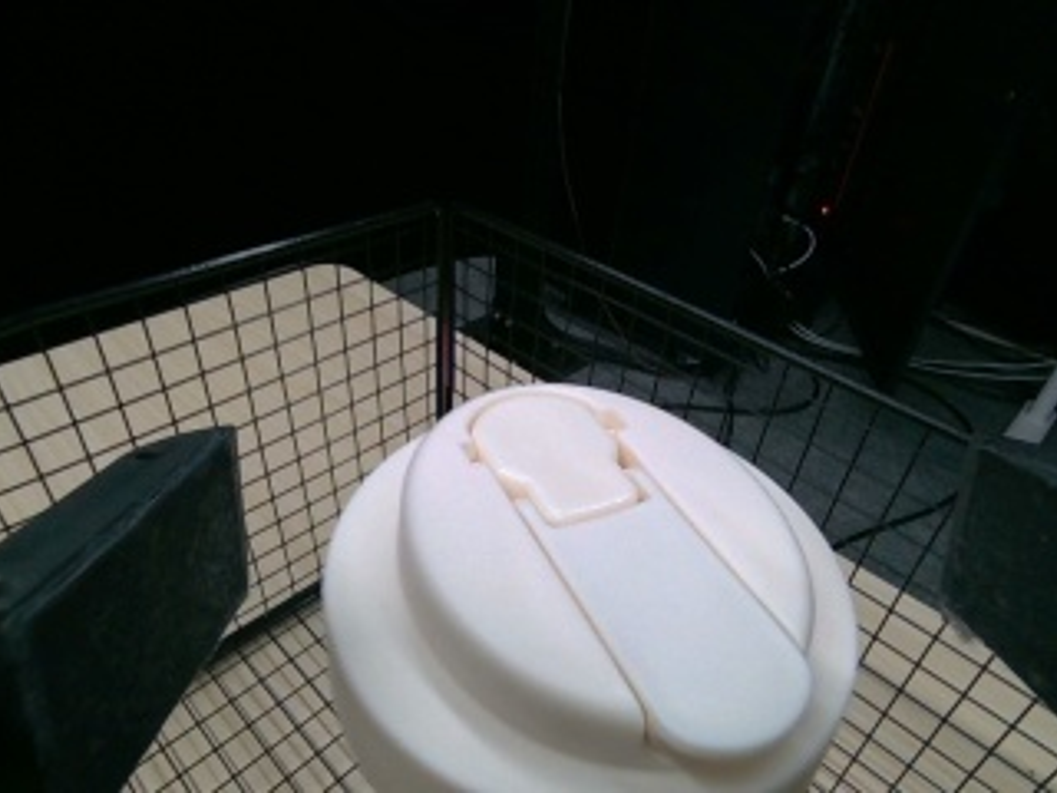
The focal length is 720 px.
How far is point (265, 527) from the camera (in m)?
0.35
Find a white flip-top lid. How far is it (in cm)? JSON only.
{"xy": [606, 573], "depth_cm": 10.2}
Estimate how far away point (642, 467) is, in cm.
12.2
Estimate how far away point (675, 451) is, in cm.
12.7
